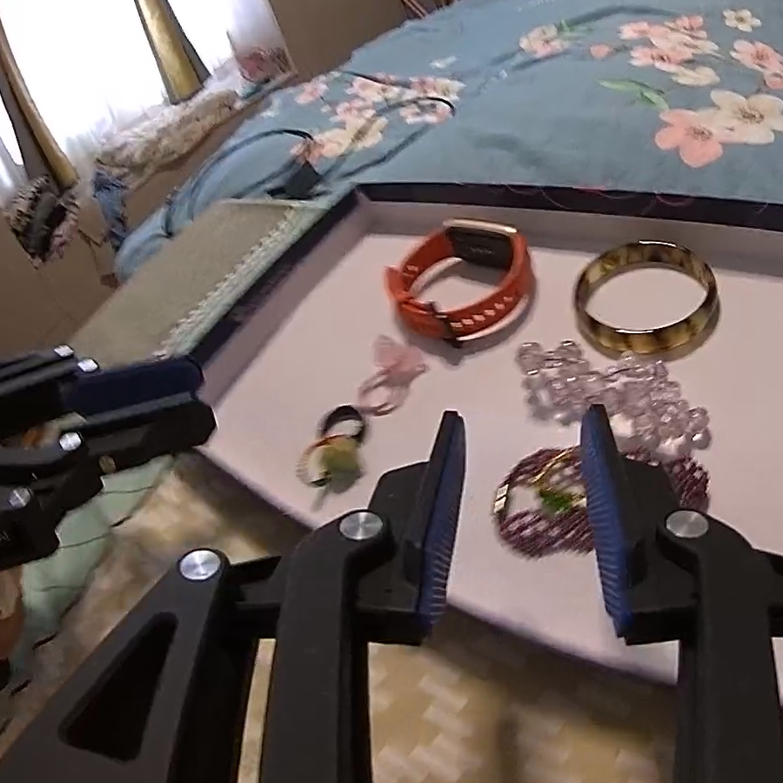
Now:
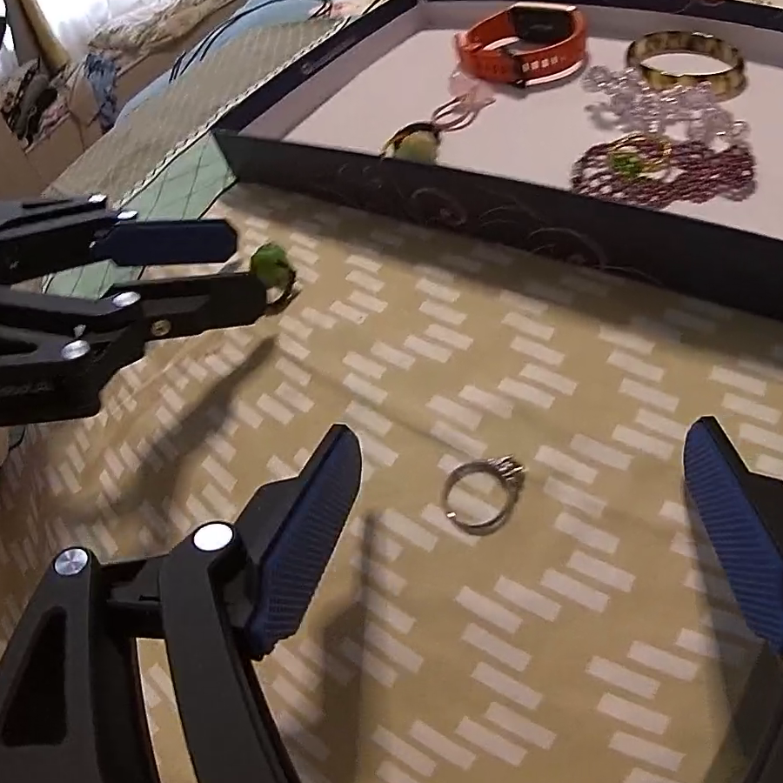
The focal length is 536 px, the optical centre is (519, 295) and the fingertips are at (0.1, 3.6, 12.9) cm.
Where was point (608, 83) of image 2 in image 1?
[541, 369]
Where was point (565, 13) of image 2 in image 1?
[504, 237]
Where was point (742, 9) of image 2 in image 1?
[715, 204]
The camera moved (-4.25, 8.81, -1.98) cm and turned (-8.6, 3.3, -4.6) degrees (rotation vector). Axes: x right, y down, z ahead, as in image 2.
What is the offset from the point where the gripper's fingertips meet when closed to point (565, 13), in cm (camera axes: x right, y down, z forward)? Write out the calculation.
Same point in image 1: (504, 237)
Lens distortion: too large to triangulate
Depth ~ 26.2 cm
Right of the camera ~ 2.5 cm
Down from the camera ~ -15.3 cm
Offset = (right, down, depth) - fingertips = (2.5, -15.3, 26.2) - (0.1, 3.6, 12.9) = (2.4, -18.9, 13.3) cm
Would the fingertips close on that exact spot? no
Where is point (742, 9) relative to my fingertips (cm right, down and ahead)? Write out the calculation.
Same point in image 1: (715, 204)
Lens distortion: too large to triangulate
Depth ~ 24.2 cm
Right of the camera ~ 12.1 cm
Down from the camera ~ -15.5 cm
Offset = (right, down, depth) - fingertips = (12.1, -15.5, 24.2) - (0.1, 3.6, 12.9) = (12.0, -19.1, 11.3) cm
Would the fingertips close on that exact spot? no
